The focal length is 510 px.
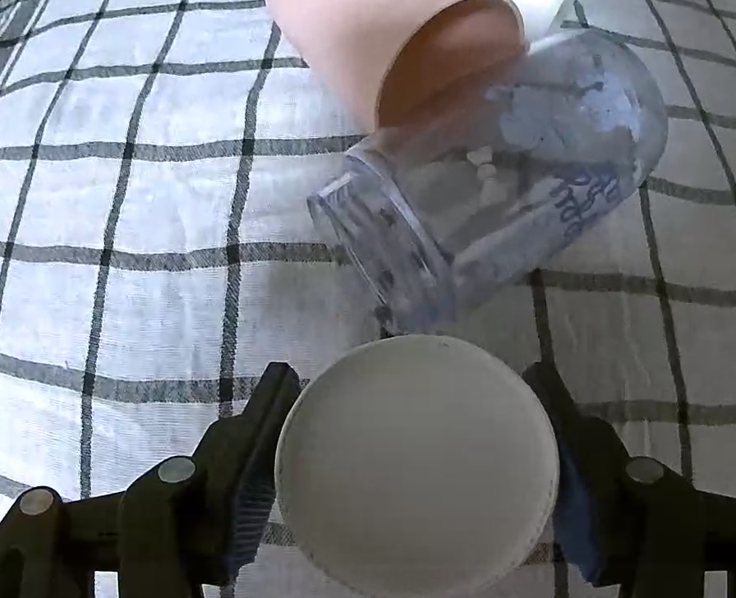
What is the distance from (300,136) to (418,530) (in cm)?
17.7

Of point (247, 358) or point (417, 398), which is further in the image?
point (247, 358)

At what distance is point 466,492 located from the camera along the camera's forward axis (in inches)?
3.22

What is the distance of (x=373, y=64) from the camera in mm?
152

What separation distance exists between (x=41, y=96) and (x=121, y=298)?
14.5 centimetres

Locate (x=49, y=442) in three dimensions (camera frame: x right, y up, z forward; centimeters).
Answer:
(-13.2, -6.2, 17.3)

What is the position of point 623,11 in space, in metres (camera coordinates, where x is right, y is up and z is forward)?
(0.154, 0.173, 0.242)

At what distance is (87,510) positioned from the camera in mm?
74

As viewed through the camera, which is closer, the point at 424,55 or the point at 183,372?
the point at 424,55

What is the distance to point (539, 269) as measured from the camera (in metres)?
0.192

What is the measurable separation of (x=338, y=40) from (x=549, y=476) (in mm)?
155

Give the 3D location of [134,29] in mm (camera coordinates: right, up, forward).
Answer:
(-140, 151, 241)

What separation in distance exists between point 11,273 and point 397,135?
190mm

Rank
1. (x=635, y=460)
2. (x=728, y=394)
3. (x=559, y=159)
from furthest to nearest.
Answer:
(x=728, y=394)
(x=559, y=159)
(x=635, y=460)

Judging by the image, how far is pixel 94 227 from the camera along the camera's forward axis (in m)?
0.202

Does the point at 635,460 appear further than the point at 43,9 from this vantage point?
No

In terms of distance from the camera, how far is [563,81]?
138 millimetres

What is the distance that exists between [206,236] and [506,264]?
0.122 metres

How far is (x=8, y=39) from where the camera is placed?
0.249 m

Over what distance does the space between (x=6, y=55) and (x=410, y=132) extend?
0.968 feet

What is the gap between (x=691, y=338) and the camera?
18.0 cm

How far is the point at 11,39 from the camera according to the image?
0.814 feet

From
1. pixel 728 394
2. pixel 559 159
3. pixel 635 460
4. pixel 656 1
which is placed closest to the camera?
pixel 635 460
